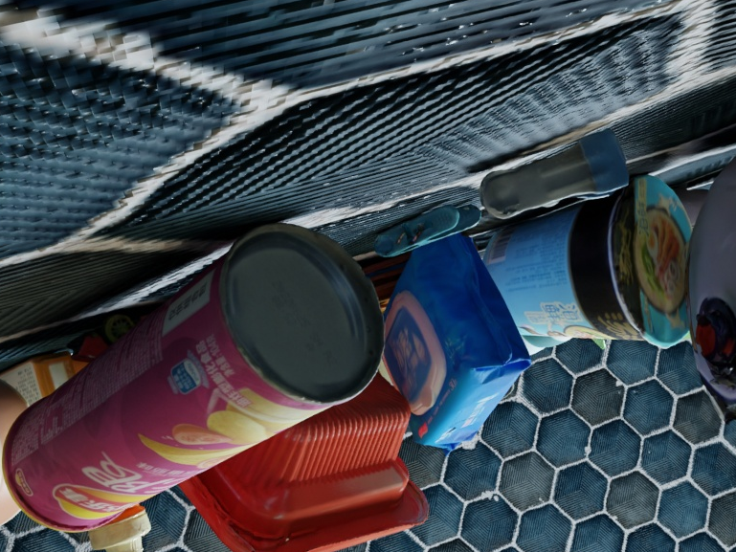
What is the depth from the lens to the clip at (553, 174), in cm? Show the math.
Edges: (483, 208), (623, 153)
Real size parallel to the image plane: about 6.0 cm
Size in the image = sqrt((623 - 483)^2 + (208 - 153)^2) = 150 px
Focal length: about 880 px
Depth = focal length * real size / size in the image = 880 * 6.0 / 150 = 35.2 cm
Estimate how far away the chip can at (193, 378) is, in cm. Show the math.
Edges: (2, 467), (369, 279)
Real size parallel to the image plane: about 17.6 cm
Size in the image = sqrt((369 - 2)^2 + (467 - 279)^2) = 412 px
Depth = focal length * real size / size in the image = 880 * 17.6 / 412 = 37.6 cm
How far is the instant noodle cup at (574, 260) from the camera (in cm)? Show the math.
Edges: (483, 260), (687, 260)
Real size parallel to the image plane: about 14.0 cm
Size in the image = 687 - 483 = 204 px
Depth = focal length * real size / size in the image = 880 * 14.0 / 204 = 60.4 cm
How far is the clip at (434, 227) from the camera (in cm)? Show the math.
Edges: (374, 248), (479, 209)
Real size parallel to the image plane: about 5.5 cm
Size in the image = sqrt((479 - 374)^2 + (248 - 209)^2) = 112 px
Depth = focal length * real size / size in the image = 880 * 5.5 / 112 = 43.2 cm
